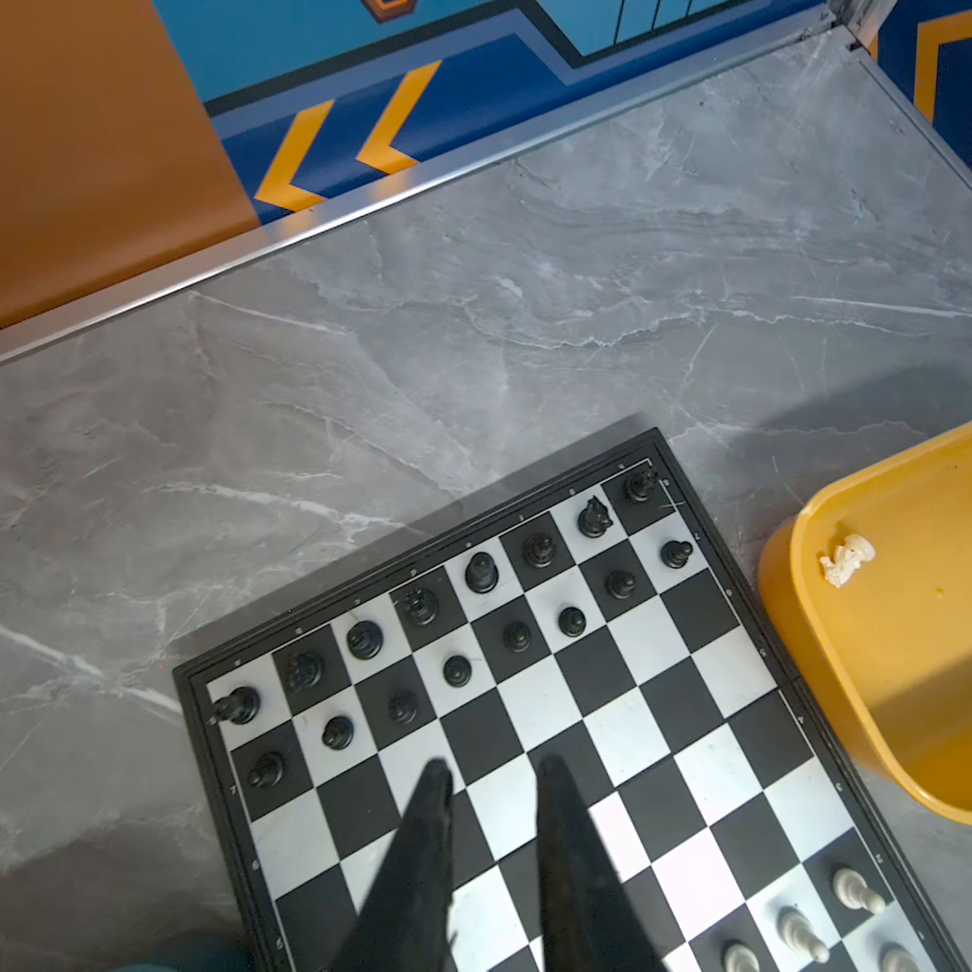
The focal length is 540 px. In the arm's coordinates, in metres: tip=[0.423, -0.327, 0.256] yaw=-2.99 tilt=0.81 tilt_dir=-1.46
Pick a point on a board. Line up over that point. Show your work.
Board: pixel (629, 731)
Where the gripper would land: (475, 720)
Error right in the image ~ 0.086 m
Error up in the image ~ -0.007 m
Image right, in the arm's axes = (cos(yaw), sin(yaw)) = (cos(-2.99), sin(-2.99)) = (-0.989, -0.151)
Image up, in the arm's axes = (-sin(yaw), cos(yaw)) = (0.151, -0.989)
Move = error right * image right + error up * image up = 0.086 * (-0.989, -0.151) + (-0.007) * (0.151, -0.989) = (-0.086, -0.006) m
Goal = tip + move = (0.423, -0.327) + (-0.086, -0.006) = (0.337, -0.333) m
Length of the move = sqrt((-0.086)**2 + (-0.006)**2) = 0.086 m
Already lined up (within 0.02 m)? 0.086 >= 0.02, so no
